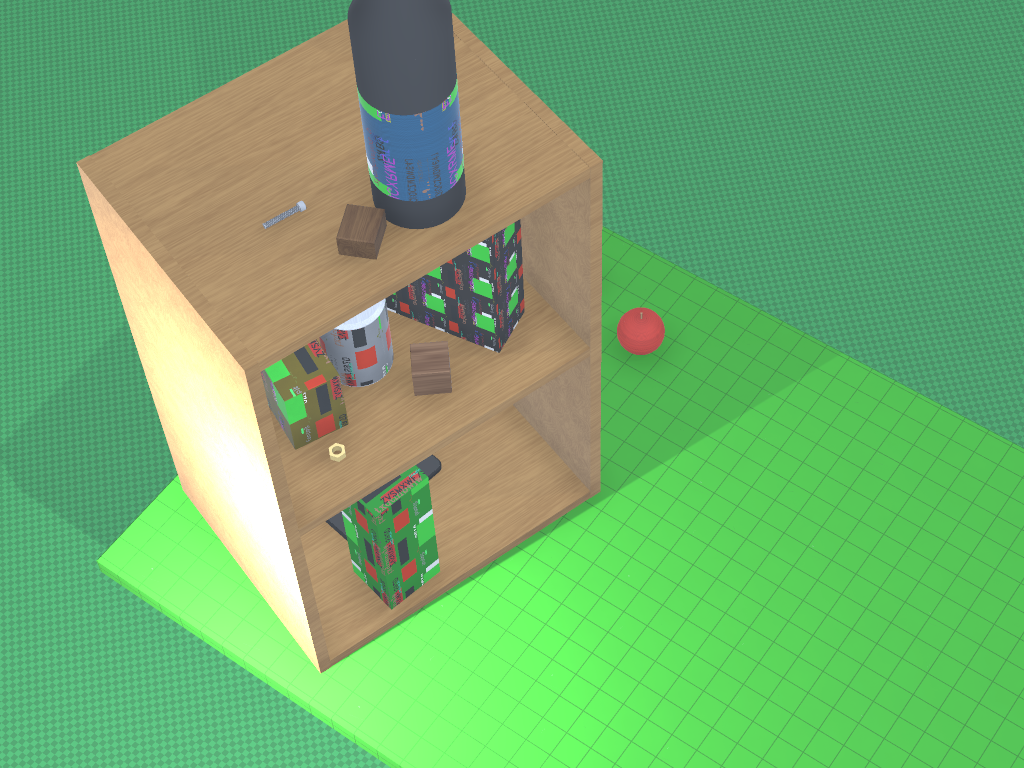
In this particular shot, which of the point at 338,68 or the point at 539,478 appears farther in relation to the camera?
the point at 539,478

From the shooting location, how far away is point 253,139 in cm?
189.2

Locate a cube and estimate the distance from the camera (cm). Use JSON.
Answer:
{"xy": [430, 368], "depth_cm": 204.1}

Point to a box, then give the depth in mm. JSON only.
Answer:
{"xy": [394, 537], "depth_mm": 2146}

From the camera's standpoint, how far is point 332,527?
2318 millimetres

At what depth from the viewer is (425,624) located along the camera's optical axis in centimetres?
226.1

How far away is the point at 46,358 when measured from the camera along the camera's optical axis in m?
3.379

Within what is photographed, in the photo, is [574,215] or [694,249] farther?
[694,249]

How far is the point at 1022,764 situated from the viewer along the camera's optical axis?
7.021ft

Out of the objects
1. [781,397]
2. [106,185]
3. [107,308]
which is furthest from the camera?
[107,308]

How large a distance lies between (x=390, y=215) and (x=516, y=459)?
2.011 ft

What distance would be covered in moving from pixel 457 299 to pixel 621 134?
1637 millimetres

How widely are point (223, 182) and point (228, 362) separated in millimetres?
193

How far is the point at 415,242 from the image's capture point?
181.3 cm

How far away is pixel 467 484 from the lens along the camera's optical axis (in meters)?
2.349

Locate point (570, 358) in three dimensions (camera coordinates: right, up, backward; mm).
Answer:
(62, 27, -2091)

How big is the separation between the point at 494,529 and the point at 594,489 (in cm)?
13.0

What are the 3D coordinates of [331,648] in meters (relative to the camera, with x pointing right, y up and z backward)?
(-0.205, -0.300, -2.231)

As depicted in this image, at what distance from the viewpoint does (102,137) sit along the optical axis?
3.664m
